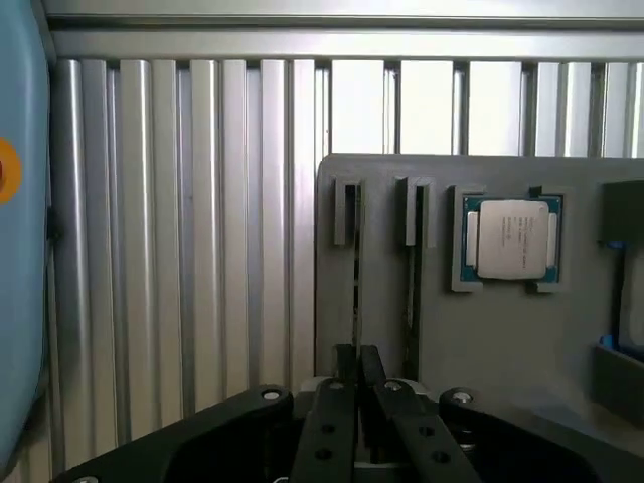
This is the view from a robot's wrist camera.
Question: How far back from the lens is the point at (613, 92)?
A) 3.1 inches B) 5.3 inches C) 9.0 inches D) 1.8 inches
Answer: C

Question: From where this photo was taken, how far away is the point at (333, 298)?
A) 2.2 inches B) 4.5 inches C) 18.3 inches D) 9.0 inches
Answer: D

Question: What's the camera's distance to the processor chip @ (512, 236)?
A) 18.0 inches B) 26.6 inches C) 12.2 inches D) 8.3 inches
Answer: D

